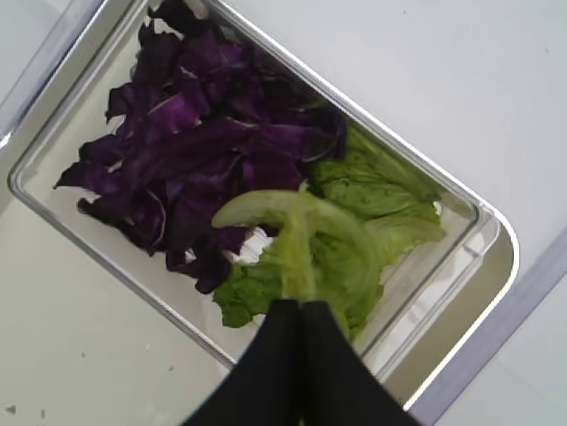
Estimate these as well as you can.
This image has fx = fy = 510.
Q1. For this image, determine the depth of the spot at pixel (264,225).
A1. 272 millimetres

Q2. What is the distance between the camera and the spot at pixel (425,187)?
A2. 250 millimetres

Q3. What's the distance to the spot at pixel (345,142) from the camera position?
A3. 252 millimetres

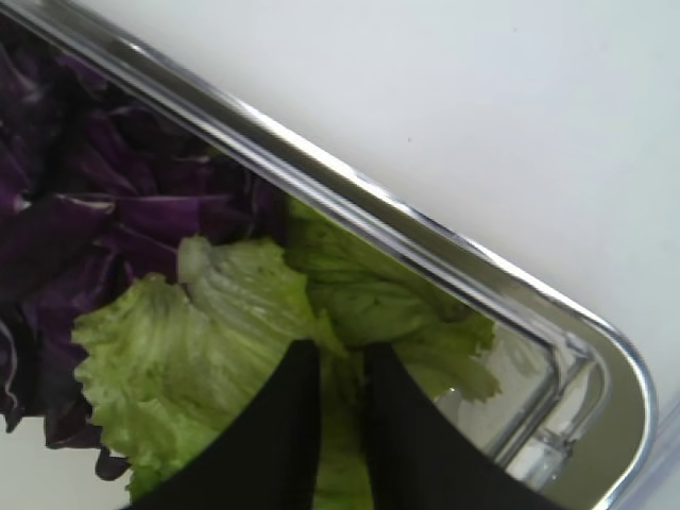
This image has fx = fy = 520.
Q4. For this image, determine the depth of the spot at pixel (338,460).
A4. 115 millimetres

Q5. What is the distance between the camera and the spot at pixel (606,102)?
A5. 143 millimetres

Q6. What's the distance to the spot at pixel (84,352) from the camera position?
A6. 162 millimetres

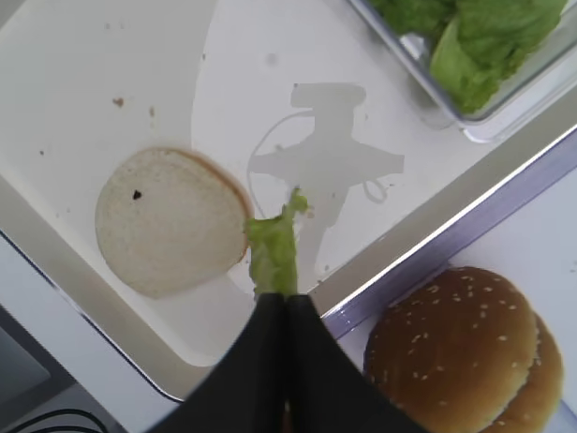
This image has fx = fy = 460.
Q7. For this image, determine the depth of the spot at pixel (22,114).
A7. 270 millimetres

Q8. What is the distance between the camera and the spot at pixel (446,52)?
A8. 213 millimetres

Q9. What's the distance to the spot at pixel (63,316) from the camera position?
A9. 304 millimetres

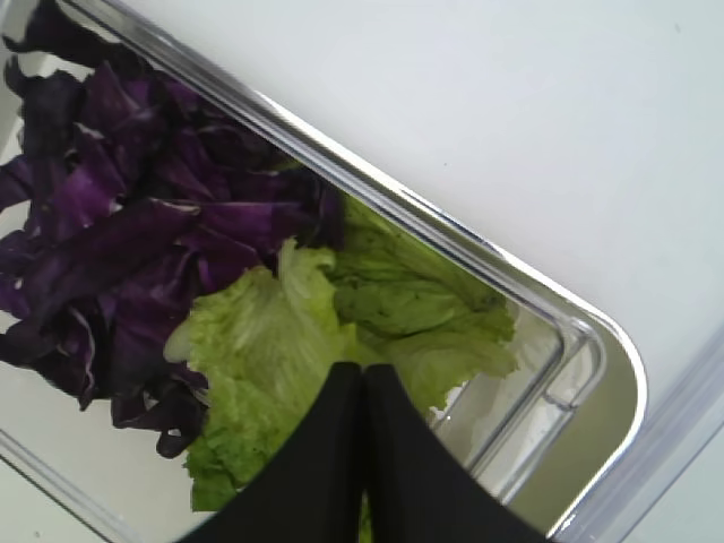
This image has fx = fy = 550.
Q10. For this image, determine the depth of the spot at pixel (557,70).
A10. 182 millimetres

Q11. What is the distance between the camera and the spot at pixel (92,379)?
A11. 197 millimetres

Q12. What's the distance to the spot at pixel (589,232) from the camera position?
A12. 186 millimetres

